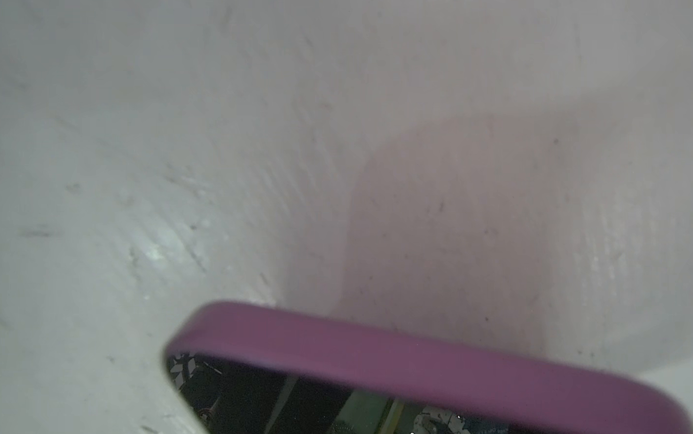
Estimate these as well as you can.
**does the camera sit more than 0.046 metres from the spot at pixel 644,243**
yes

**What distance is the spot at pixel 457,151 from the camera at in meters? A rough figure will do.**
~0.06 metres

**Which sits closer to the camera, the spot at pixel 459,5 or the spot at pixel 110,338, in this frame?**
the spot at pixel 459,5

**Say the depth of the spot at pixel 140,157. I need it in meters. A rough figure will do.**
~0.07 metres

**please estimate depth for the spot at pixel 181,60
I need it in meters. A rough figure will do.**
~0.07 metres

